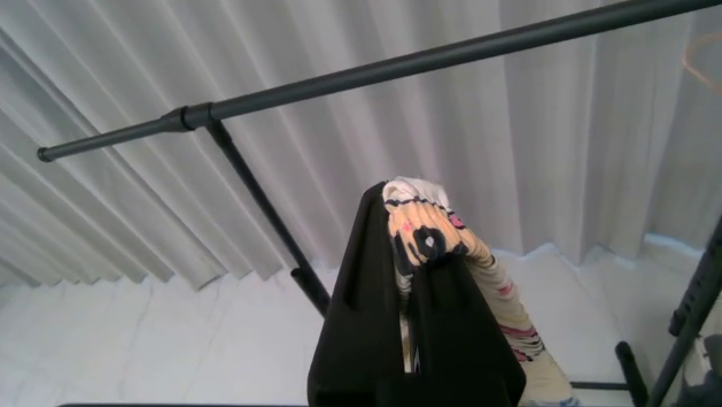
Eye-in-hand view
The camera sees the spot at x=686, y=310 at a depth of 0.670 m.
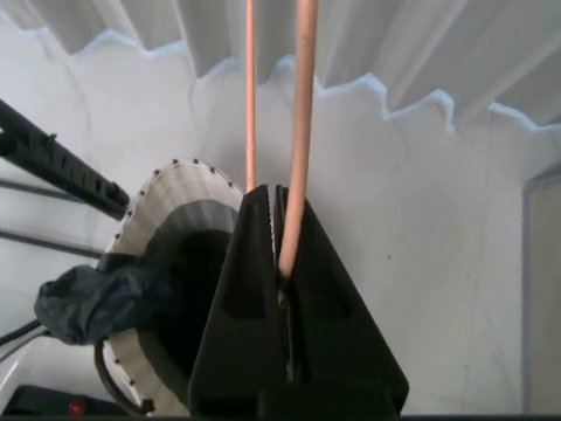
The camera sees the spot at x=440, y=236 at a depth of 1.087 m.
